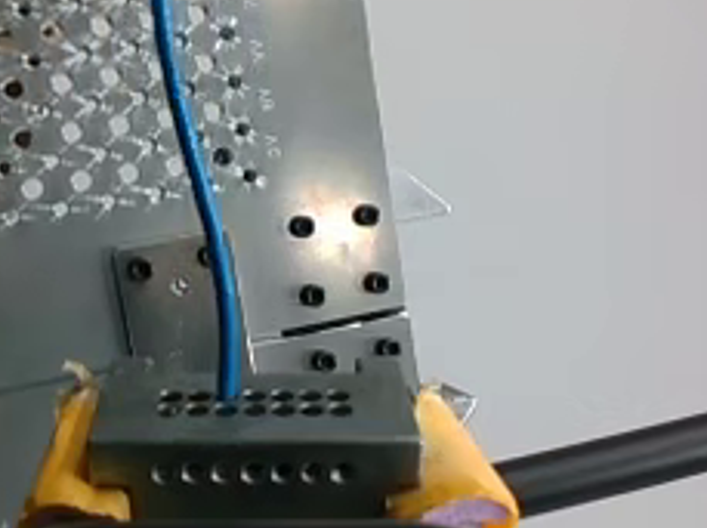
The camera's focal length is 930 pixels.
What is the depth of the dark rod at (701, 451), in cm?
46.5
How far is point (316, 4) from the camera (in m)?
0.393
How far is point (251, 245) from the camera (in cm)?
39.7
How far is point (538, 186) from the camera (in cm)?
45.3
